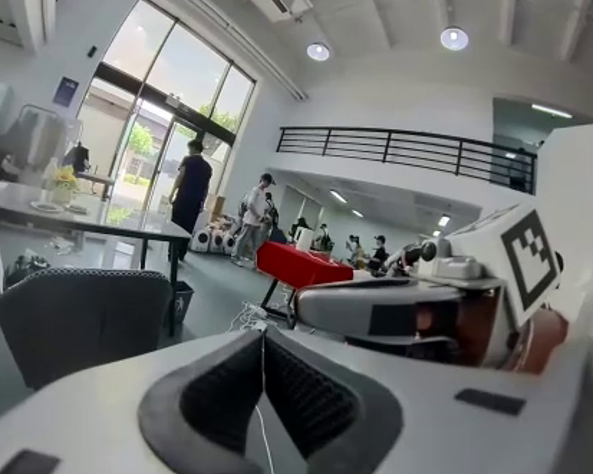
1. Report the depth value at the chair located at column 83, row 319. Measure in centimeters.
30.7 centimeters
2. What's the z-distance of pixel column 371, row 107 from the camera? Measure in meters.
4.699 meters
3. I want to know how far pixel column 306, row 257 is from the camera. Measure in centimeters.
198.4 centimeters
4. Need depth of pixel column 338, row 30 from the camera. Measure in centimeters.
409.0 centimeters
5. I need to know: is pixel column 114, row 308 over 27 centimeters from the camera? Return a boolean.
True
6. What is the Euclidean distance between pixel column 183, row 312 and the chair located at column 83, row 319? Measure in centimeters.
130.6 centimeters
